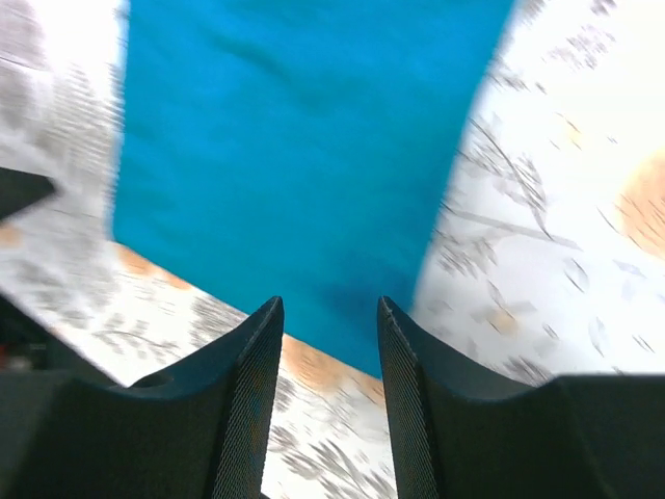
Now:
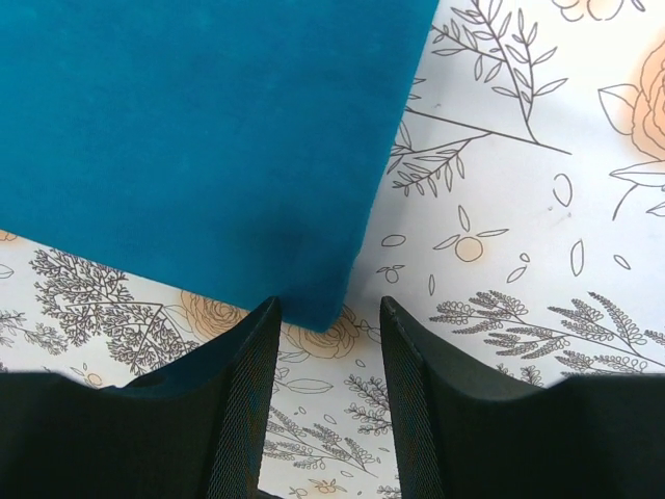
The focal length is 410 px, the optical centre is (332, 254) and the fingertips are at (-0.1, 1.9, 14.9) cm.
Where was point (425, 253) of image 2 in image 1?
[466, 321]
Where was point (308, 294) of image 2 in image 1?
[371, 345]
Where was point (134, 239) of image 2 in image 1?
[260, 293]
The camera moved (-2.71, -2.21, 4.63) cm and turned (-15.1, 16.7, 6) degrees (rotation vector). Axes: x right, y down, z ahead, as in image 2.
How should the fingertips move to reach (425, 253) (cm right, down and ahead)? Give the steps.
Same point in image 1: (466, 321)
Lens distortion: small
Corrected for the turn = (466, 321) rotated by (15.1, -16.7, -6) degrees = (342, 204)
Disparity in x = 342 − 425 = -83 px
Pixels from centre = 342 − 332 = 10 px
Depth = (focal length × move right − pixels from centre × move ahead) / disparity = (410 × (-2.71) − 10 × 4.63) / (-83) = (-1111.1 − 46.3) / (-83) = -1157.4 / (-83) = 13.9 cm
Right of the camera = (x − centre x) × depth / focal length = (425 − 332) × 13.9 / 410 = 3.2 cm
Down from the camera = (y − centre y) × depth / focal length = (253 − 254) × 13.9 / 410 = 0.0 cm
Offset = (right, down, depth) − fingertips = (3.2, 0.0, 13.9) − (-0.1, 1.9, 14.9) = (3.3, -1.9, -1.0) cm
Between the fingers? no
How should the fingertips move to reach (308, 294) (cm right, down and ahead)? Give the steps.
Same point in image 1: (371, 345)
Lens distortion: small
Corrected for the turn = (371, 345) rotated by (15.1, -16.7, -6) degrees = (254, 237)
Disparity in y = 237 − 294 = -57 px
Pixels from centre = 237 − 254 = -17 px
Depth = (focal length × move down − pixels from centre × move ahead) / disparity = (410 × (-2.21) − (-17) × 4.63) / (-57) = (-906.1 − (-78.71)) / (-57) = -827.39 / (-57) = 14.5 cm
Right of the camera = (x − centre x) × depth / focal length = (308 − 332) × 14.5 / 410 = -0.8 cm
Down from the camera = (y − centre y) × depth / focal length = (294 − 254) × 14.5 / 410 = 1.4 cm
Offset = (right, down, depth) − fingertips = (-0.8, 1.4, 14.5) − (-0.1, 1.9, 14.9) = (-0.7, -0.5, -0.4) cm
Between the fingers? yes
